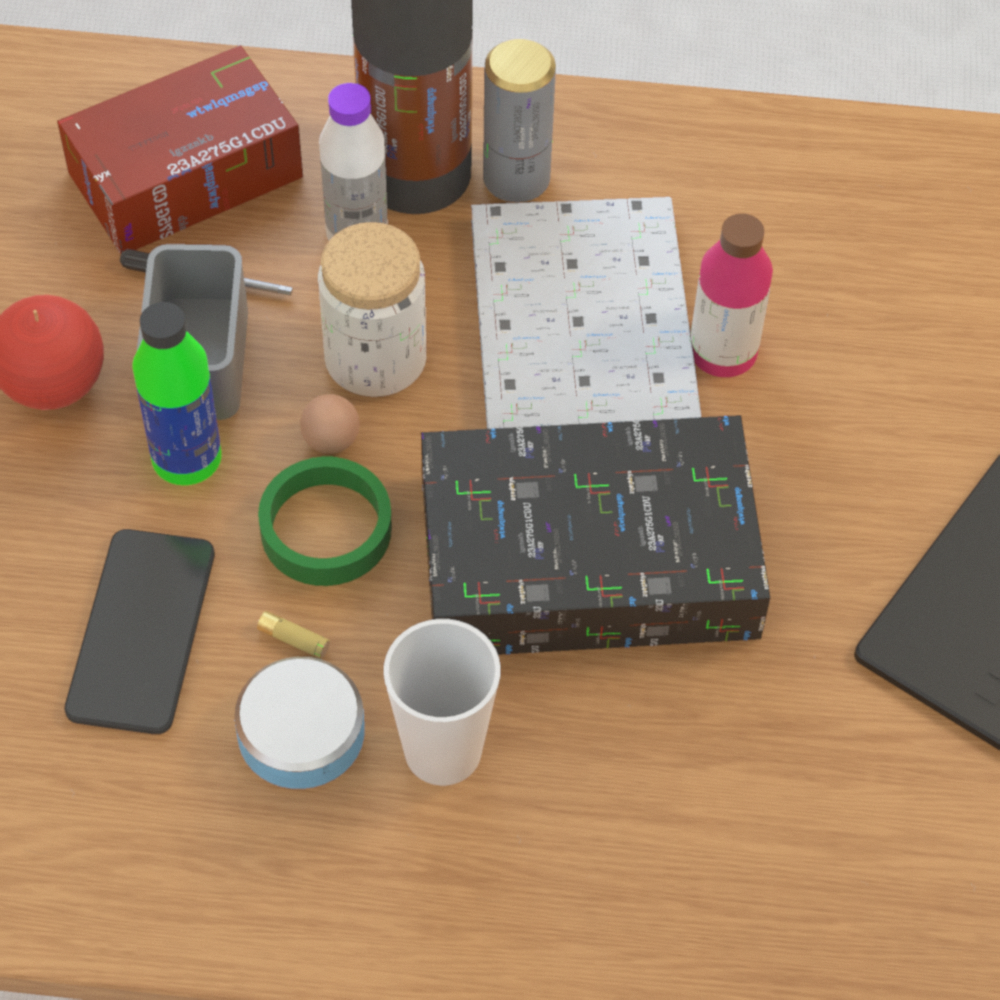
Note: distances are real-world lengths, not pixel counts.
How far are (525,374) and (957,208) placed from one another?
15.13 inches

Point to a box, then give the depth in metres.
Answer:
(595,534), 1.563 metres

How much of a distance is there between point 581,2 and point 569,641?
170.4 cm

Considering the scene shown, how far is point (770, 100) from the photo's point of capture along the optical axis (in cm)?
185.7

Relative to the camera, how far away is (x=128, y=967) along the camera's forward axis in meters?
1.45

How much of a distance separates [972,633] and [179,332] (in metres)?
0.58

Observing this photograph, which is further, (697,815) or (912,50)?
(912,50)

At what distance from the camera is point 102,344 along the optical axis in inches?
65.51

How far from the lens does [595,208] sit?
1.77m

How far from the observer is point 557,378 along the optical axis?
5.517ft

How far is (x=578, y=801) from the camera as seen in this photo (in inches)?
59.82

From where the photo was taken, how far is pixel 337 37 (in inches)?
120.02

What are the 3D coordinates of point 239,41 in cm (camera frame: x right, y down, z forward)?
(-34.5, -60.8, 304.2)

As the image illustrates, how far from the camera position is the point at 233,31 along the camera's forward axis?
3052 millimetres

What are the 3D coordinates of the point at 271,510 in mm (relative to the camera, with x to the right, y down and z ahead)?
(-161, 7, 1616)

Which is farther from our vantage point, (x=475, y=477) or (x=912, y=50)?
(x=912, y=50)

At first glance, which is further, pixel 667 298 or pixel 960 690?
pixel 667 298

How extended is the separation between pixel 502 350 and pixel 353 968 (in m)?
0.48
